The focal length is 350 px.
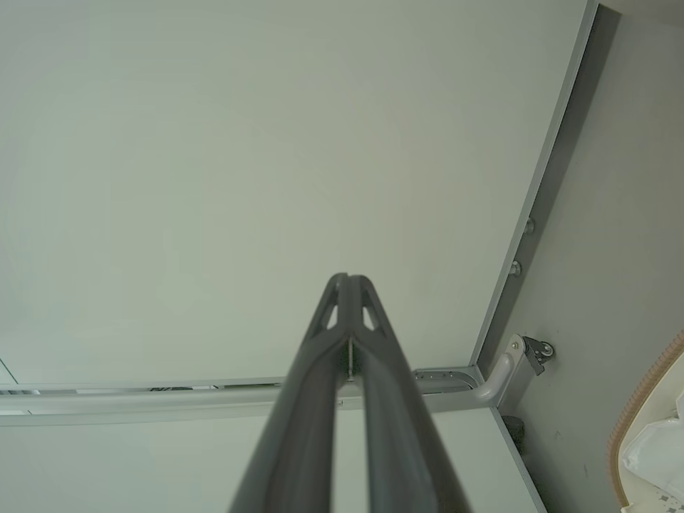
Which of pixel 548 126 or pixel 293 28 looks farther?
pixel 548 126

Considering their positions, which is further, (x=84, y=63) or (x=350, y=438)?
(x=350, y=438)

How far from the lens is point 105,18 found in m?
0.469

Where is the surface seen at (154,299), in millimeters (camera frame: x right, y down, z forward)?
(-389, 90, 717)

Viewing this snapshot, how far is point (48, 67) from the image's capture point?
489 mm

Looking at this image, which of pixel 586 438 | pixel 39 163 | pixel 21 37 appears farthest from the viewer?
pixel 586 438

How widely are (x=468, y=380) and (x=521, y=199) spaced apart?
492mm

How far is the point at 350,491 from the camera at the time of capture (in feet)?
2.133

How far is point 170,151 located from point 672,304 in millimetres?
785

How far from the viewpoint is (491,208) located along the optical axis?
2.243 feet

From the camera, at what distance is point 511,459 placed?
2.322 ft

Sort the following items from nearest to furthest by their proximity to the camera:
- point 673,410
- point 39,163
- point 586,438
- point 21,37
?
point 673,410
point 21,37
point 39,163
point 586,438

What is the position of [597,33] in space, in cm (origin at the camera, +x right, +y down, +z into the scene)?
(44.3, -38.8, 58.8)

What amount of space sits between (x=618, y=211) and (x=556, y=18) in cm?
31.6

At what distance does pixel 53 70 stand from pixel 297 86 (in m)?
0.362

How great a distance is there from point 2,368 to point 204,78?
32.72 inches

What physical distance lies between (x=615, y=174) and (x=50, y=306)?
1.090 m

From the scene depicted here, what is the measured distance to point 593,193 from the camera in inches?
24.01

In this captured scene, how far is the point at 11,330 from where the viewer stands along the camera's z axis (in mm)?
720

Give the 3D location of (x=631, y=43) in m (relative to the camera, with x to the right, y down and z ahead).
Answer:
(0.448, -0.330, 0.521)

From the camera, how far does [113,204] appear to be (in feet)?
1.991

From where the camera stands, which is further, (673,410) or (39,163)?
(39,163)

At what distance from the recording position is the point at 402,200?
65.8 centimetres
